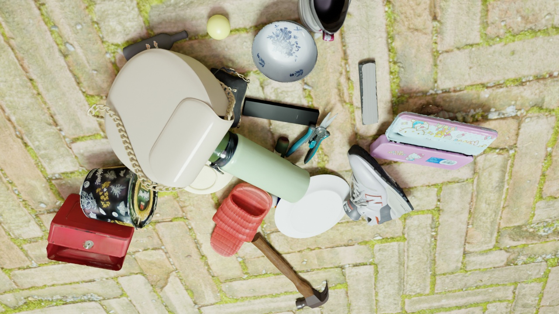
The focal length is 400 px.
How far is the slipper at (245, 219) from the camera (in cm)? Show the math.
Opposite edges: (256, 187), (218, 253)
True size parallel to the image plane ~ 17.3 cm
Size in pixels = sqrt((256 - 218)**2 + (253 - 187)**2) = 76 px
Distance from the camera = focal length * true size / size in pixels = 400 * 17.3 / 76 = 91.1 cm
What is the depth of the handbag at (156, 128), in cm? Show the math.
Opposite edges: (201, 62), (128, 167)
True size parallel to the image plane ~ 21.5 cm
Size in pixels = sqrt((201 - 128)**2 + (167 - 62)**2) = 128 px
Distance from the camera = focal length * true size / size in pixels = 400 * 21.5 / 128 = 67.2 cm
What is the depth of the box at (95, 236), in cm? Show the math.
Opposite edges: (51, 221), (128, 248)
True size parallel to the image plane ~ 17.5 cm
Size in pixels = sqrt((128 - 51)**2 + (248 - 221)**2) = 82 px
Distance from the camera = focal length * true size / size in pixels = 400 * 17.5 / 82 = 85.4 cm
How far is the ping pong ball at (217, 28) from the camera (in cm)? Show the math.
Opposite edges: (219, 14), (219, 40)
True size parallel to the image plane ~ 4.4 cm
Size in pixels = 40 - 14 = 26 px
Distance from the camera = focal length * true size / size in pixels = 400 * 4.4 / 26 = 67.7 cm
